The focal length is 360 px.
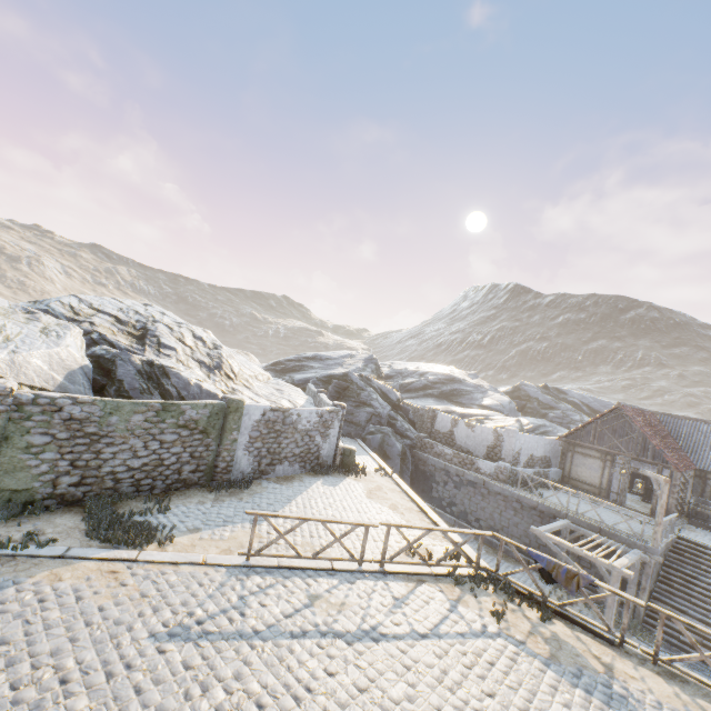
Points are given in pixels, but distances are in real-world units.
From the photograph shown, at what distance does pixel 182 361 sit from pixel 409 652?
53.5ft

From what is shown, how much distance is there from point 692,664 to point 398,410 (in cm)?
1901

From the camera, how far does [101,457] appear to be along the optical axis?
10.2 metres

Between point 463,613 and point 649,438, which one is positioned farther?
point 649,438

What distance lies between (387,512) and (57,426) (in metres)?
10.7

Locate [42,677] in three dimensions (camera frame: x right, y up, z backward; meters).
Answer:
(-4.49, -4.62, -5.11)

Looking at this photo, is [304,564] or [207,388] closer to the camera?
[304,564]

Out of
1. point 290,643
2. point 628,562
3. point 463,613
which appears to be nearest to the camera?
point 290,643

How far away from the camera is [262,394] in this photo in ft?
70.7

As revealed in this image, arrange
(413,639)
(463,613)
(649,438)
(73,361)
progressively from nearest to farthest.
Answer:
1. (413,639)
2. (463,613)
3. (73,361)
4. (649,438)

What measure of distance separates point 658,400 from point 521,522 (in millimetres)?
75328

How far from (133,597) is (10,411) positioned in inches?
217

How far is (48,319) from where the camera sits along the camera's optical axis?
13.2 m

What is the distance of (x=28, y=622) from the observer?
234 inches

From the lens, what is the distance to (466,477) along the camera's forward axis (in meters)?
22.2

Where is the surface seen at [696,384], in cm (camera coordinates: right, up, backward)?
(7603, -657, -7938)

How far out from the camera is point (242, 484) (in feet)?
43.8

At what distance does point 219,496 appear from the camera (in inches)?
476

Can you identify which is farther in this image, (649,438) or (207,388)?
(649,438)

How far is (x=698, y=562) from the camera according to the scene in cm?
1628

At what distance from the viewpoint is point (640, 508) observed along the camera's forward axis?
21.5 metres

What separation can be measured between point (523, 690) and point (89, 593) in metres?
8.31

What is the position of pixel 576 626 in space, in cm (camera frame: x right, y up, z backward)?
(539, -662, -870)
